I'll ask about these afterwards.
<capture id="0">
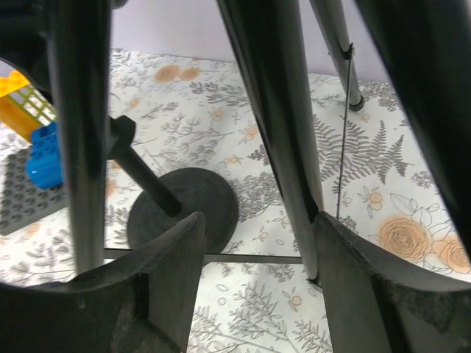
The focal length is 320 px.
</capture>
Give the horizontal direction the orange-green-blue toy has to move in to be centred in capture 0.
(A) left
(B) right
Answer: B
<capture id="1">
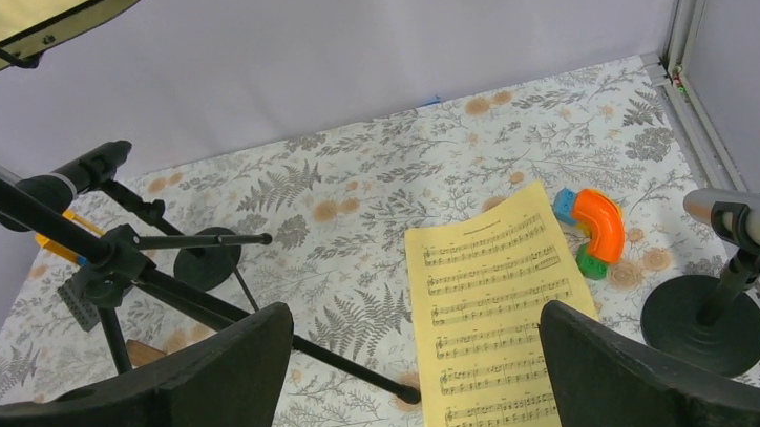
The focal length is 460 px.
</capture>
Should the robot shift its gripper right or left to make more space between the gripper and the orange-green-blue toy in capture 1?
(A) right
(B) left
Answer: B
